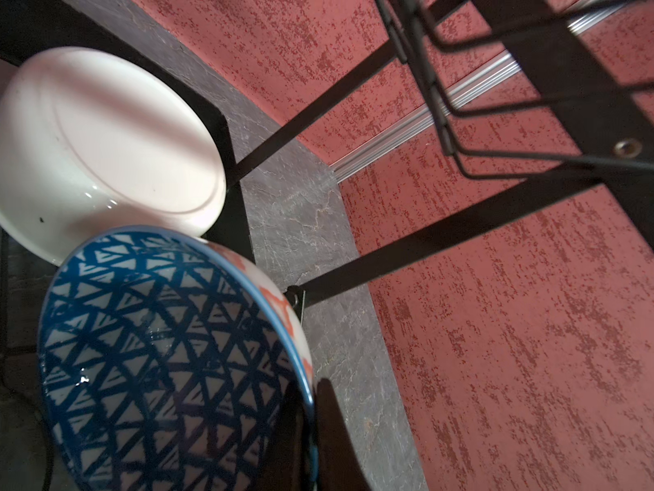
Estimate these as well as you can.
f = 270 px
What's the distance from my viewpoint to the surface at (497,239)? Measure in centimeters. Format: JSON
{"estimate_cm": 51.1}

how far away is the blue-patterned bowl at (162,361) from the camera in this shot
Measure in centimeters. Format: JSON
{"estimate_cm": 13.2}

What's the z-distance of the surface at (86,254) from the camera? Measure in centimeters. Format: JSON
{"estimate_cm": 9.2}

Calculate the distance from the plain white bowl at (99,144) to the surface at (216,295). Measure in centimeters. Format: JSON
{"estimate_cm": 7.9}

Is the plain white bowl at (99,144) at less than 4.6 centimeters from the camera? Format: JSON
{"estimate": false}

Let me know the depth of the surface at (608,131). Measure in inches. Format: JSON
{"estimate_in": 3.9}

